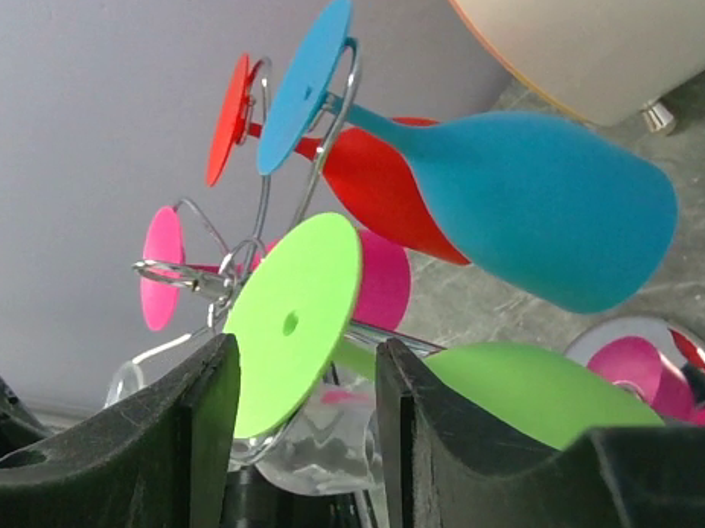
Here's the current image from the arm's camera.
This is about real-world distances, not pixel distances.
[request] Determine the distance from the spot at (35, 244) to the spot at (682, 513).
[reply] Estimated: 782mm.
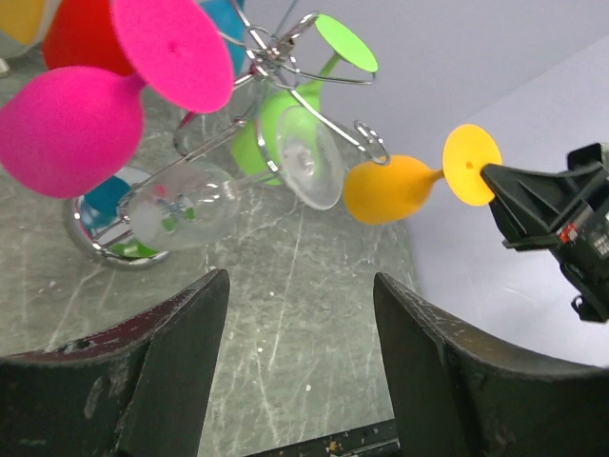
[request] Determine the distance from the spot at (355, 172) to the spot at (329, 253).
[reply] Estimated: 331mm.
